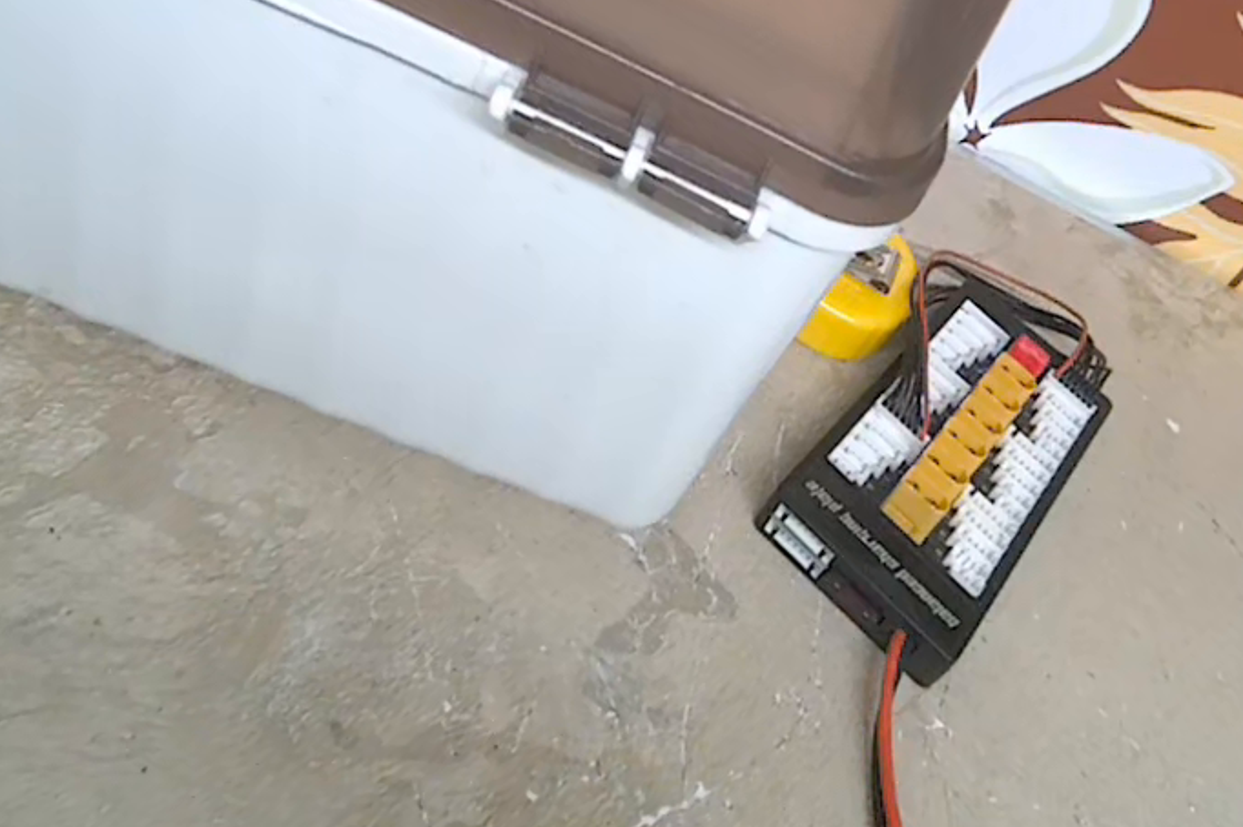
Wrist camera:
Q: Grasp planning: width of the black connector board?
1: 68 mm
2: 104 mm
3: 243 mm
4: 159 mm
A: 1: 68 mm
